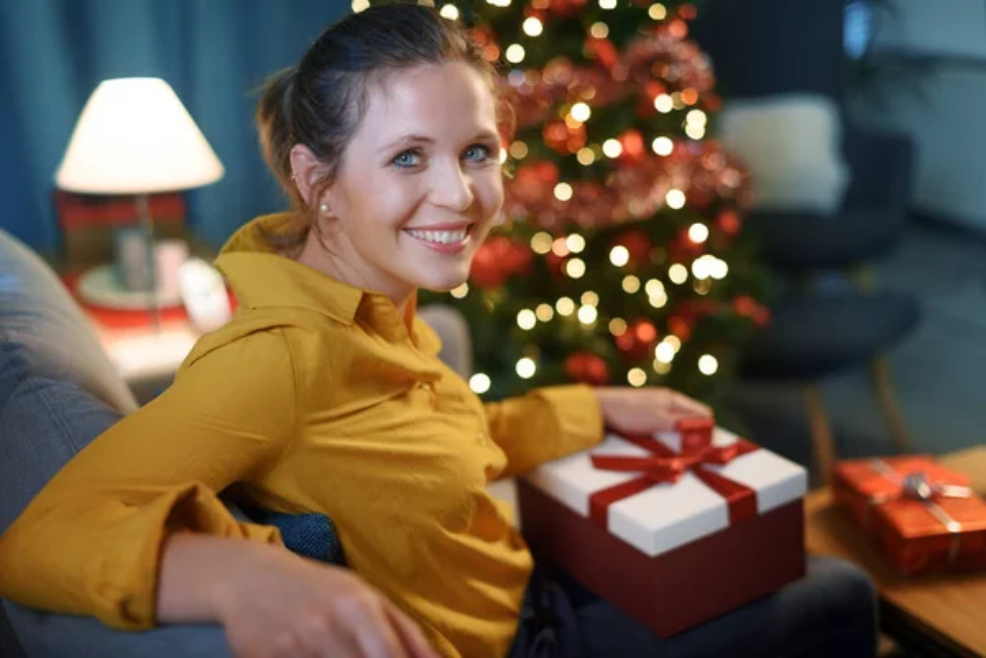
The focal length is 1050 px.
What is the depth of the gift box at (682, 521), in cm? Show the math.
Edge pixels: (522, 531), (804, 531)
Real size: about 35.4 cm
Size in pixels = 804 - 522 = 282 px
Distance = focal length * real size / size in pixels = 1050 * 35.4 / 282 = 131.8 cm
